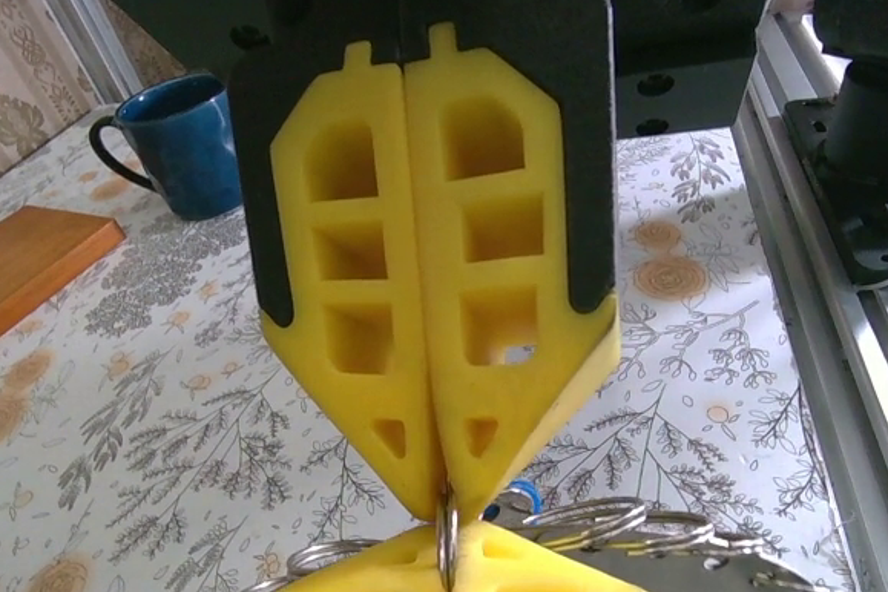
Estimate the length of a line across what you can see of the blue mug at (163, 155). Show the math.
Physical span ≈ 10.2 cm
Edge pixels: (152, 86), (173, 212)
Apparent span = √((173 − 152)² + (212 − 86)²) = 128 px
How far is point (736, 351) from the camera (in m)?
0.285
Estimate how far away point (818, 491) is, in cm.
22.9
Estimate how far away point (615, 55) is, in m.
0.107
